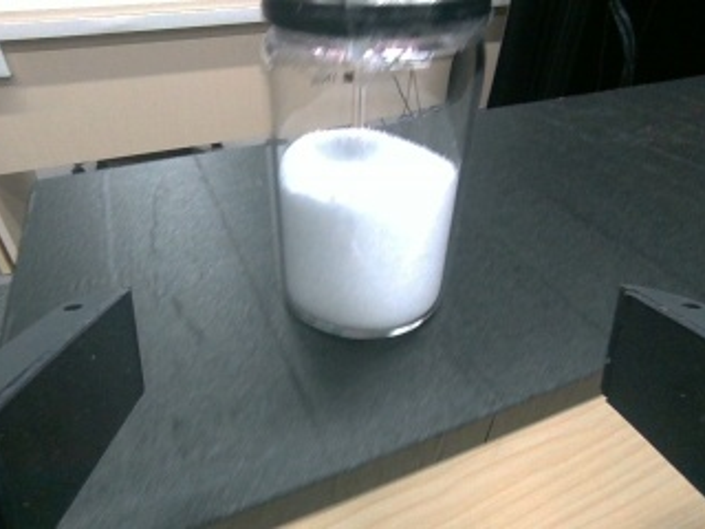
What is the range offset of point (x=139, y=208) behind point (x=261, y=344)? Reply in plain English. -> By about 6.9 centimeters.
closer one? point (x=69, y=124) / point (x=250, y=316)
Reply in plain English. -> It's point (x=250, y=316).
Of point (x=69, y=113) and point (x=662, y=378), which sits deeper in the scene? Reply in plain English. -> Farther: point (x=69, y=113)
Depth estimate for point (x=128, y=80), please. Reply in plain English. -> Roughly 133.7 centimeters.
